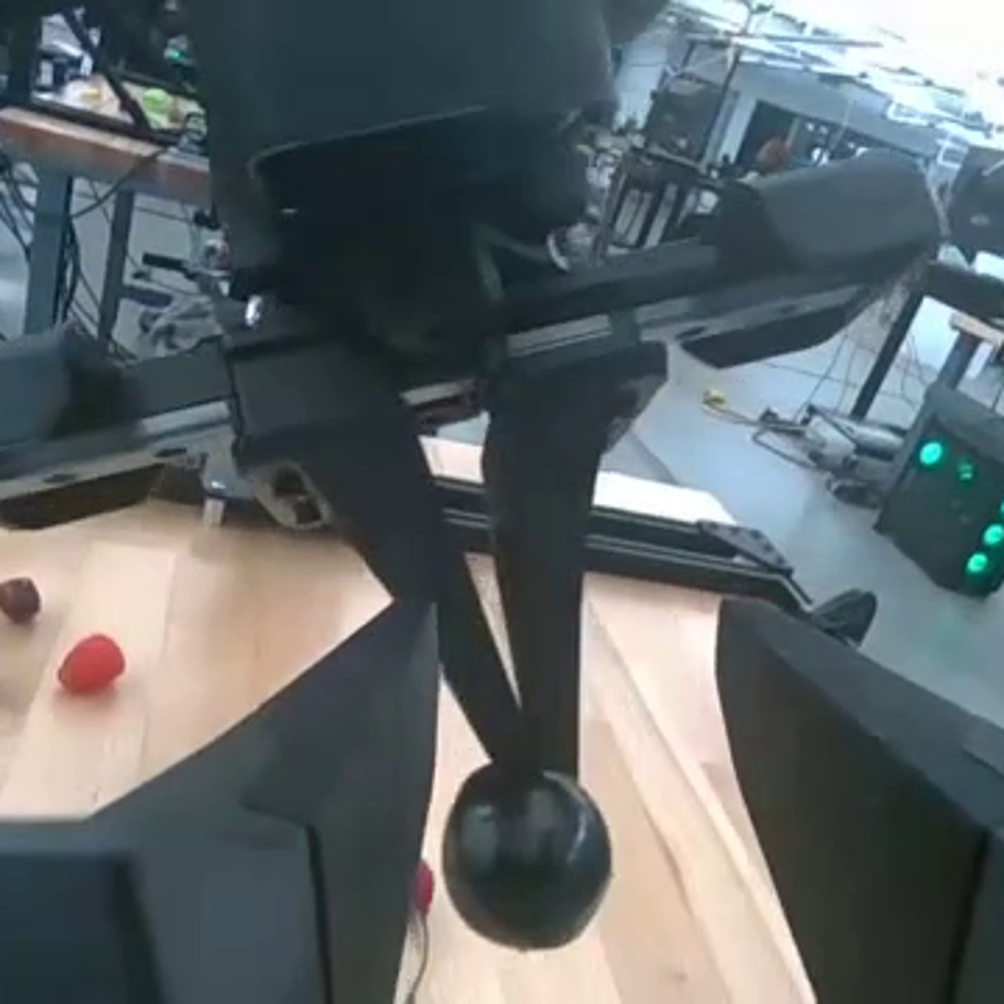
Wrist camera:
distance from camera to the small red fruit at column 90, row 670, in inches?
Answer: 15.8 inches.
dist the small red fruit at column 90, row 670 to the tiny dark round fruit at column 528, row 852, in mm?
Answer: 328 millimetres.
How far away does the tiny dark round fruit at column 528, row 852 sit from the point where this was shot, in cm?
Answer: 12.6 centimetres.
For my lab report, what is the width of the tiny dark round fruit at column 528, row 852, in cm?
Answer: 2.4 centimetres.
